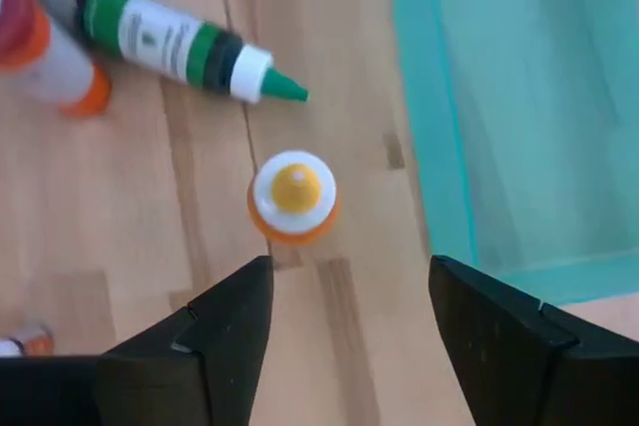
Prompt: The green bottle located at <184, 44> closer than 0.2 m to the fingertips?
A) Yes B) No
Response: A) Yes

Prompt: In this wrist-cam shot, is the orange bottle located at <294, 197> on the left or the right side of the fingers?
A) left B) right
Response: A) left

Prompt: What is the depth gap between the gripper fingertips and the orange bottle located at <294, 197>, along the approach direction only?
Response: 1.8 cm.

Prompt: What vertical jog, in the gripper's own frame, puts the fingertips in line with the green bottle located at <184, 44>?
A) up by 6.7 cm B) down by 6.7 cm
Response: A) up by 6.7 cm

